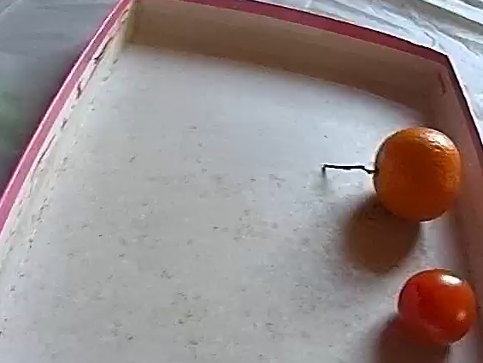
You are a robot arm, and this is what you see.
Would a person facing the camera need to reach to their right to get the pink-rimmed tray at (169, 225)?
yes
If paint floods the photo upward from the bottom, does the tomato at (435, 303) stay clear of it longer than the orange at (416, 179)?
no
